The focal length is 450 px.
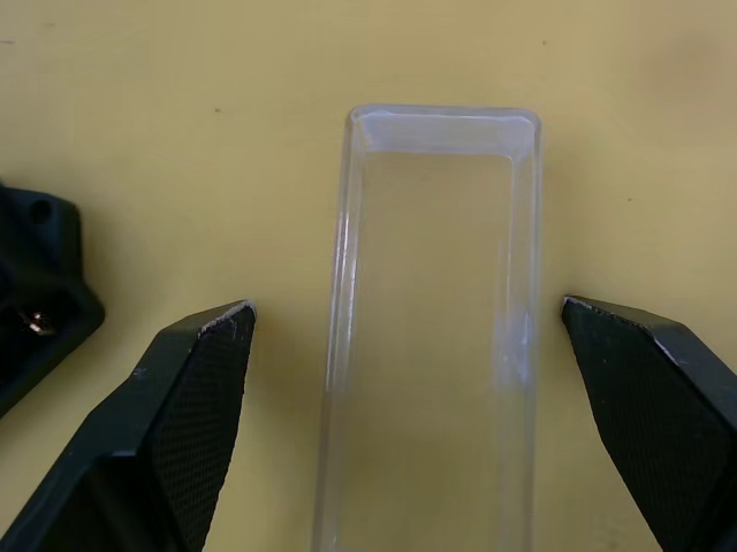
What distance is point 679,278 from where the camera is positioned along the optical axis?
100mm

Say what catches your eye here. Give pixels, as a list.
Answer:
- clear cover (432,335)

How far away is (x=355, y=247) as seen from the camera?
10.2cm

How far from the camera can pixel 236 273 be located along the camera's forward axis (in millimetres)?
105

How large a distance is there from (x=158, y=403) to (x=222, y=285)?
0.153 ft

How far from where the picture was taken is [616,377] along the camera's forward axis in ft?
0.26

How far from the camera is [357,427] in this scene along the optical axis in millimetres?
97

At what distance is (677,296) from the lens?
0.325 ft

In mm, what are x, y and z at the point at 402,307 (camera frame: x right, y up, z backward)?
(8, -8, -101)

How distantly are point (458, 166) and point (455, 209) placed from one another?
0.01 meters

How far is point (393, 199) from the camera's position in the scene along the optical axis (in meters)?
0.10

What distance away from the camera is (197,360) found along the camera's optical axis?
70mm

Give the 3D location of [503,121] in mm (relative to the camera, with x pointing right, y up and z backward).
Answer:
(30, 33, -99)

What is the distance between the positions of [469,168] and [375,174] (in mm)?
21

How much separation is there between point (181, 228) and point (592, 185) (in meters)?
0.10
